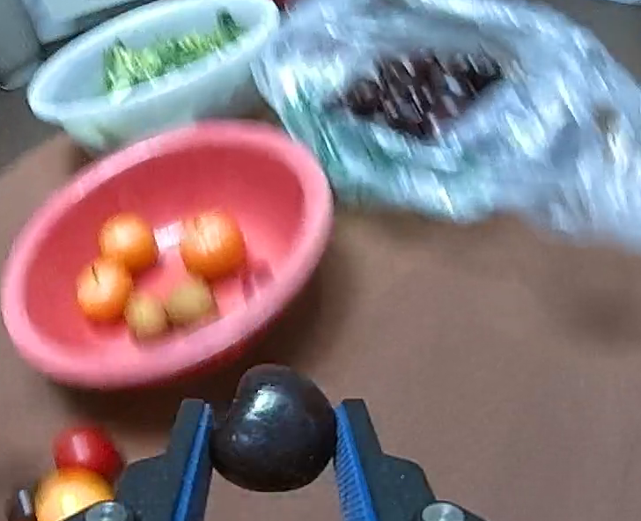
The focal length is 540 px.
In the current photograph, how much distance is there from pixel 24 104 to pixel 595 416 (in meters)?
2.260

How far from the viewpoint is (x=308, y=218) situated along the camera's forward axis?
266 millimetres

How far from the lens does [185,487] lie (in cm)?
8.5

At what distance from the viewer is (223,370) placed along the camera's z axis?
0.917ft

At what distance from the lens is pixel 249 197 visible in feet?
1.130

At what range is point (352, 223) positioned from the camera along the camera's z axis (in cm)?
34.5

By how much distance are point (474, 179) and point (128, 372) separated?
203mm

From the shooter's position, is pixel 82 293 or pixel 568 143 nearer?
pixel 568 143

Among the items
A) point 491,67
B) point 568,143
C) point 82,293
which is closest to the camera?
point 568,143

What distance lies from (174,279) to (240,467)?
0.238m

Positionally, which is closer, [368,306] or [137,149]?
[368,306]

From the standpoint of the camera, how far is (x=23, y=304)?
0.265 meters

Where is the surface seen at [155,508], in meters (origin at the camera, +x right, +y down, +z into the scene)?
(-0.026, 0.040, 0.078)

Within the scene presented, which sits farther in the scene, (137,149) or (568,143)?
(137,149)

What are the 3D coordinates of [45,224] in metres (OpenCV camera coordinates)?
(-0.175, -0.024, 0.313)

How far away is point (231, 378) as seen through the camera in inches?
10.81

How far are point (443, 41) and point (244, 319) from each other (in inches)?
11.06

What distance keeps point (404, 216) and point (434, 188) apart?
0.051 metres

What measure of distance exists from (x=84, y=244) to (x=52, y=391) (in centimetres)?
10.1

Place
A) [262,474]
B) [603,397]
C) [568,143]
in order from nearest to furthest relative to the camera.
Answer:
[262,474]
[603,397]
[568,143]

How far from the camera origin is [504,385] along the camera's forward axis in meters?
0.247

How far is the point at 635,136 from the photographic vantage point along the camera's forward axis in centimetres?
23.1

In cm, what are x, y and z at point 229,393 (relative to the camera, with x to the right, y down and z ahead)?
(-4.6, 6.8, 26.8)
